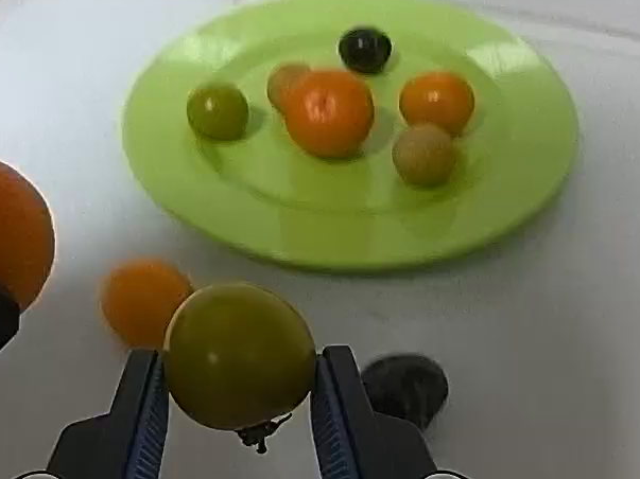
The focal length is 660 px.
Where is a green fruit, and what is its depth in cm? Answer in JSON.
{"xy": [238, 349], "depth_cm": 10.7}
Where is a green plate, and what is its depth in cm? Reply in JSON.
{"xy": [261, 195], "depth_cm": 28.0}
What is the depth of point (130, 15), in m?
0.44
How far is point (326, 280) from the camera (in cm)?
24.9
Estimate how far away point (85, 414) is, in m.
0.21
